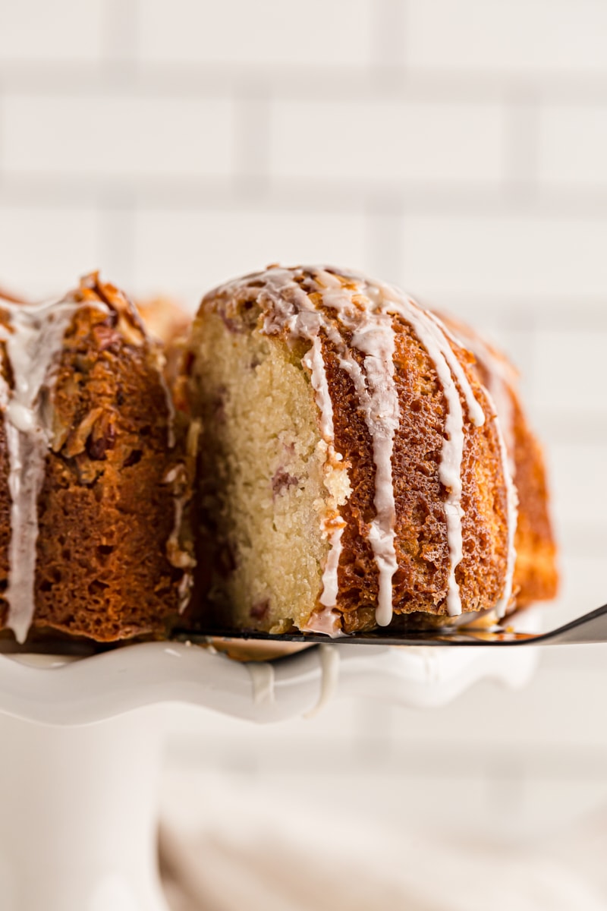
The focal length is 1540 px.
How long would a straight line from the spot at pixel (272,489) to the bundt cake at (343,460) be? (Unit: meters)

~0.029 m

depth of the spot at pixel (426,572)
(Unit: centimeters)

~35.5 cm

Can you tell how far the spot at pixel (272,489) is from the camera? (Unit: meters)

~0.374 m

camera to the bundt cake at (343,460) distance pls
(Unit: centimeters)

~35.1 cm

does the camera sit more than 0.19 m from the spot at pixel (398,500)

Yep

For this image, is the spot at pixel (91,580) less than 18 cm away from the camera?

Nope

